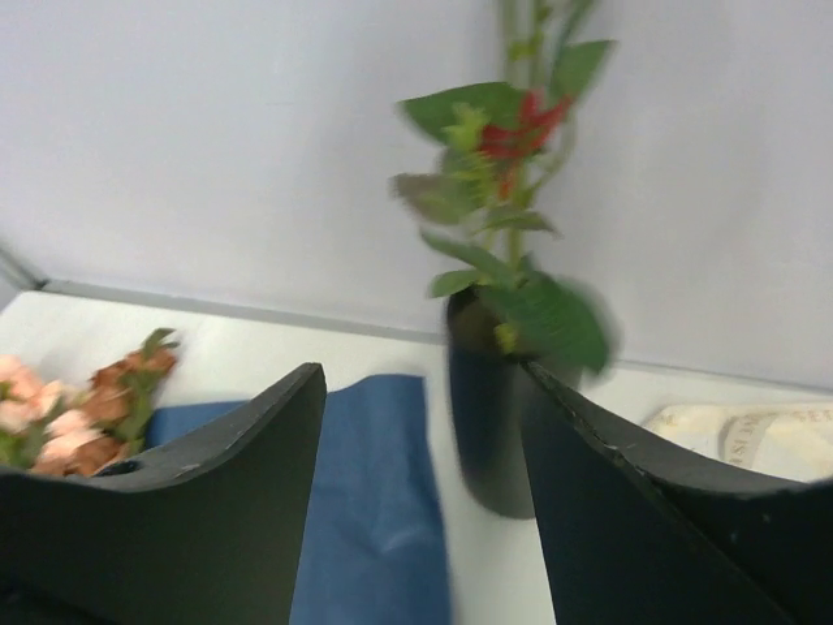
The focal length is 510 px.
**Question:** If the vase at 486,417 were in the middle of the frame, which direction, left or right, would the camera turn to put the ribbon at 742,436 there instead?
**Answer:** right

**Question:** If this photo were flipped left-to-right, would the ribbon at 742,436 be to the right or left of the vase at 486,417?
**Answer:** left

